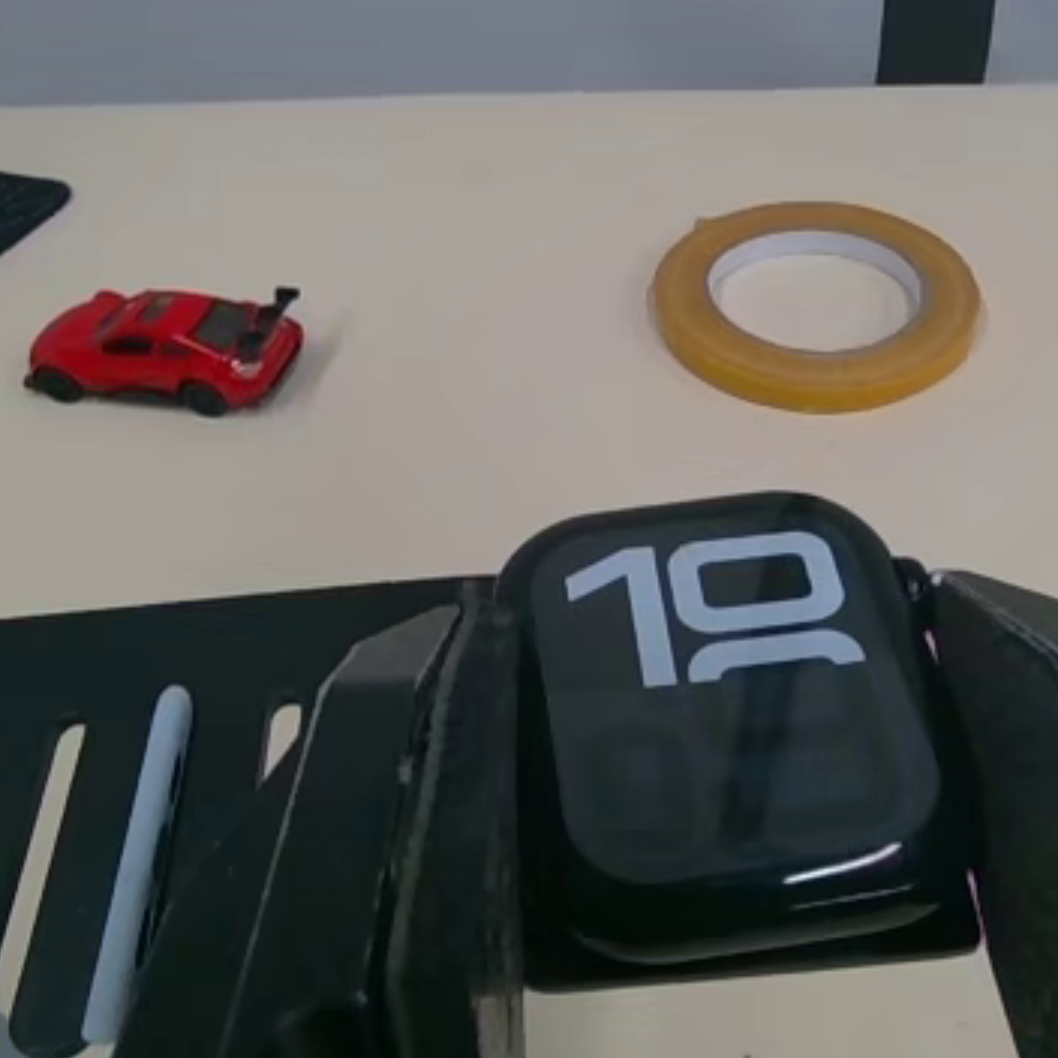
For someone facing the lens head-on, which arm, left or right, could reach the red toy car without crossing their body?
right
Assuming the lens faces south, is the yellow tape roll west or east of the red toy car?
west
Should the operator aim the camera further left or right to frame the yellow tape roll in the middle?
right
